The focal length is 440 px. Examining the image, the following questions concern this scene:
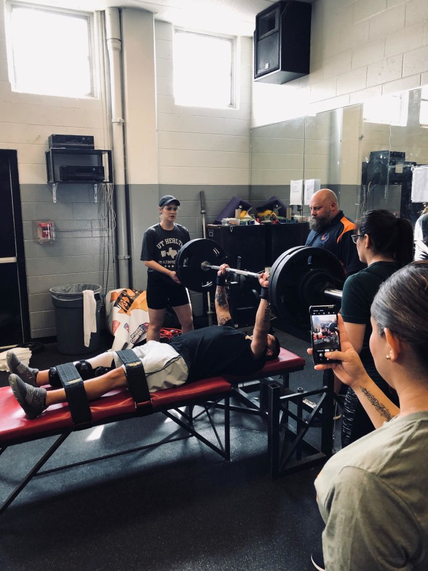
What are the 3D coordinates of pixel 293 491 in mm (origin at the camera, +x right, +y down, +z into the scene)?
(403, 1036, 2205)

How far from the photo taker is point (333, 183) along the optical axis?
160 inches

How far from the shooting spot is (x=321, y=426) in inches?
105

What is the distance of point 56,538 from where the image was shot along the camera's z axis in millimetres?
1898

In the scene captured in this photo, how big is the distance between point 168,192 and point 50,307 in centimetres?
176

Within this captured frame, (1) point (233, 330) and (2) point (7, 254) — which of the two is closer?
(1) point (233, 330)

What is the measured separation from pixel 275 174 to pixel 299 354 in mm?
2025

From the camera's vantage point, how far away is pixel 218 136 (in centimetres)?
500

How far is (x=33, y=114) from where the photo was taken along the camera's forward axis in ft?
13.6

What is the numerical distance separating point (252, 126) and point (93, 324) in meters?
2.91

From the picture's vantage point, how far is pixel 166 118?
4.70 m

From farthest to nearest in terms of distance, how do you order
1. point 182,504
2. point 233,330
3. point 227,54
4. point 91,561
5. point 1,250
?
point 227,54, point 1,250, point 233,330, point 182,504, point 91,561

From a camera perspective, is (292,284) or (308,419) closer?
(292,284)

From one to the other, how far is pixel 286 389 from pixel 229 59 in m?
3.95

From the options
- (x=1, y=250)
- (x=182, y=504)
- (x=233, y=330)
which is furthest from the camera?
(x=1, y=250)

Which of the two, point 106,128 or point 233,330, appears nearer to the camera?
point 233,330

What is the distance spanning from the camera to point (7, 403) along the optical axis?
218 centimetres

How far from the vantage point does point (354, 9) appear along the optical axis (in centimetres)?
359

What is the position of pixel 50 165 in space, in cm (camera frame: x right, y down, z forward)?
(-155, -114, 415)

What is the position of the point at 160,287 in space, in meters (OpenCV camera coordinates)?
(-0.46, 0.02, 3.78)

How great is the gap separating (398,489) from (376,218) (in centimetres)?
114

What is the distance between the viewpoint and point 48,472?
2.31m

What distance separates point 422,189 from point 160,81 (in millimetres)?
2948
